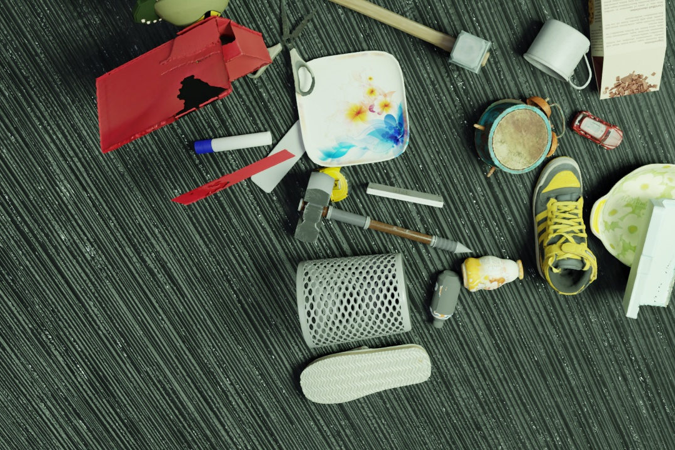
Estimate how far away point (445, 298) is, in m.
1.055
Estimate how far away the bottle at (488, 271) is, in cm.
105.0
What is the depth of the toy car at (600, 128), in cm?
98.2
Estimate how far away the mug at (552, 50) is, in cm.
92.2
